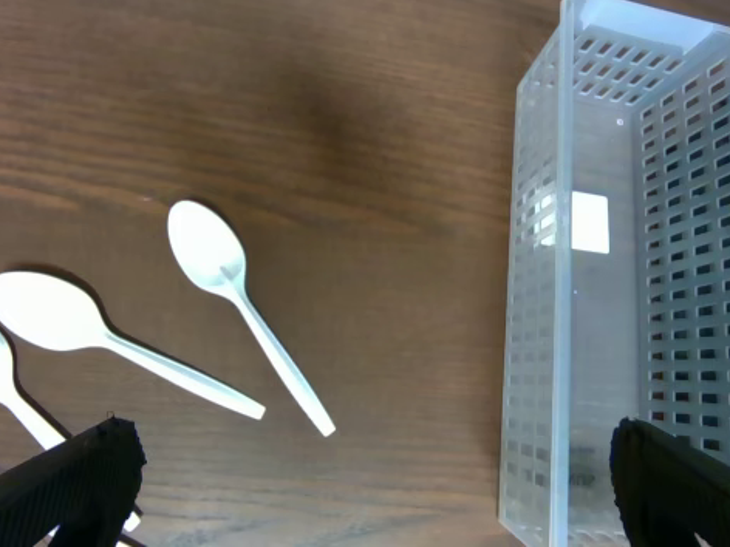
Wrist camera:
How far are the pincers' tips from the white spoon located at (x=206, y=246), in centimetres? Distance is 24.6 centimetres.
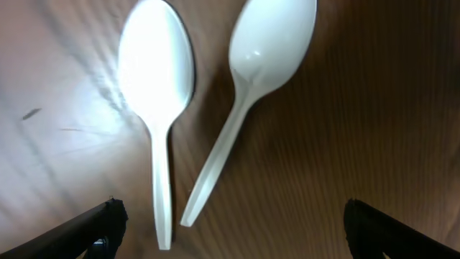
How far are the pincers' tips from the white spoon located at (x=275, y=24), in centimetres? Distance is 9.0 centimetres.
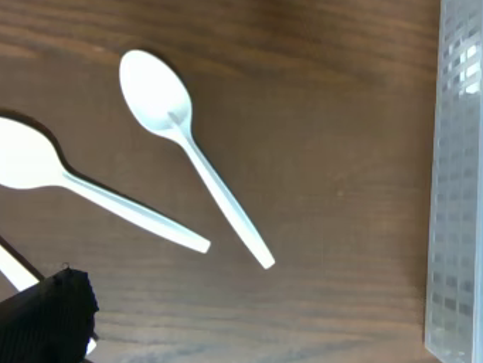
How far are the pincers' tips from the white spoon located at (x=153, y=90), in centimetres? Distance is 24.6 centimetres.
